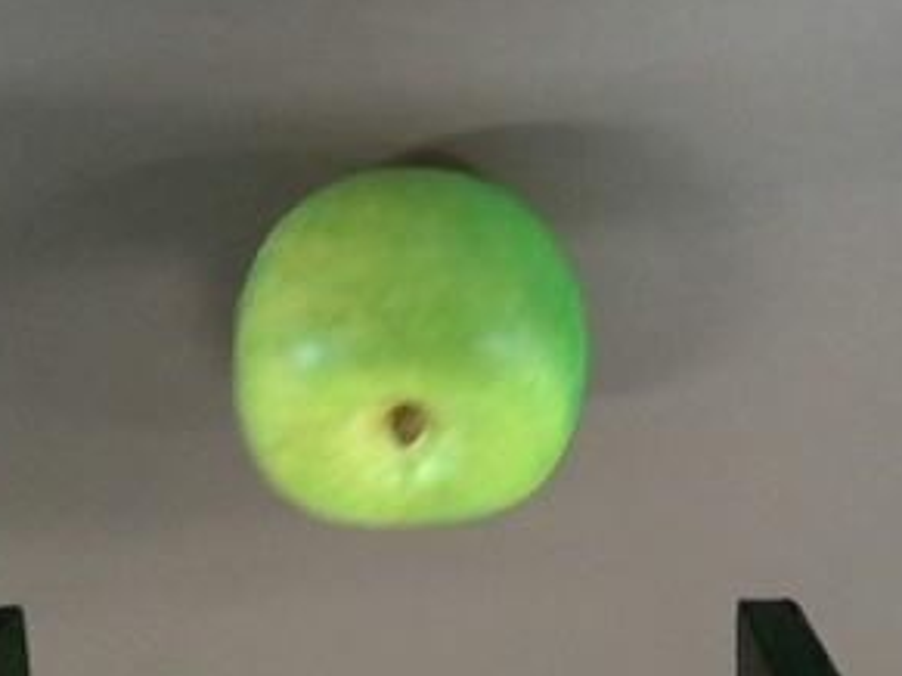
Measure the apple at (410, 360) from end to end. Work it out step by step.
Real size ≈ 7.7 cm
Opposite edges: (410, 165), (410, 522)
Apparent size = 522 − 165 = 357 px
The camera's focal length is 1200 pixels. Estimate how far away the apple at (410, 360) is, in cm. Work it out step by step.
Depth = focal length × real size / apparent size = 1200 × 7.7 / 357 = 25.9 cm
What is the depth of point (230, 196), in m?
0.30
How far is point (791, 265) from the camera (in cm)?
30.3
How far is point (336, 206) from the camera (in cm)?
25.6
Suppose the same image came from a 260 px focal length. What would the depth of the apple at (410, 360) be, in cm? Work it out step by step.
Depth = focal length × real size / apparent size = 260 × 7.7 / 357 = 5.6 cm
